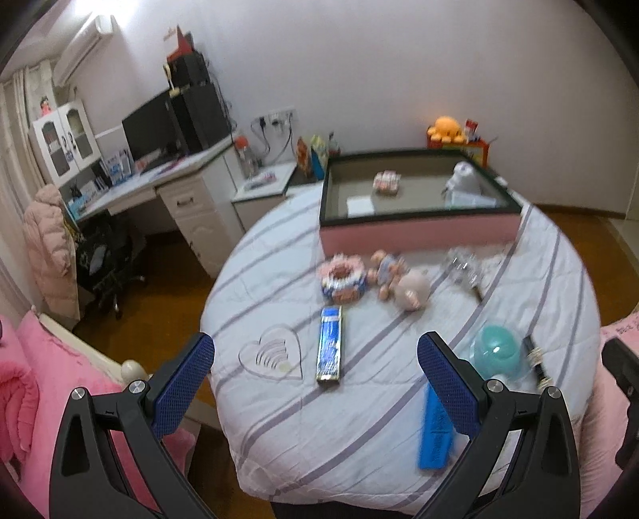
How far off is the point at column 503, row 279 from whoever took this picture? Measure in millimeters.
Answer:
230 millimeters
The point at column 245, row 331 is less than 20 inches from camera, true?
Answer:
Yes
